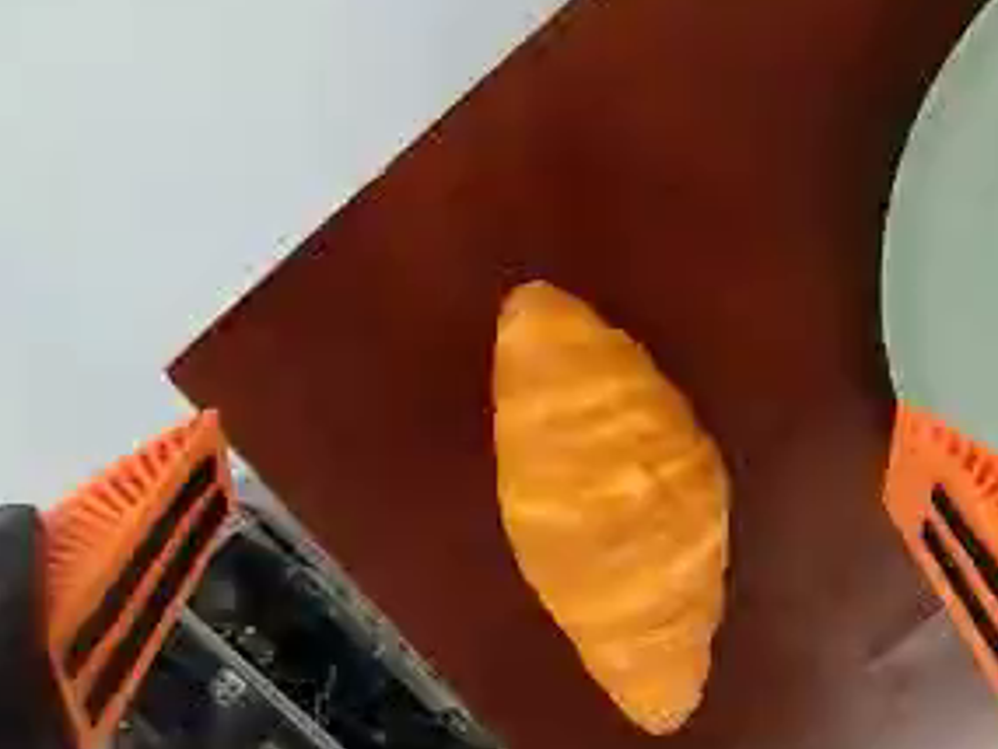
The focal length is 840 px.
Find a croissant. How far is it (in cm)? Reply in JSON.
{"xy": [607, 467], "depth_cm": 23.9}
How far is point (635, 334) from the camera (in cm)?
27.7
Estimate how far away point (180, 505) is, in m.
0.158
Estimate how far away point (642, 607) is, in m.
0.241
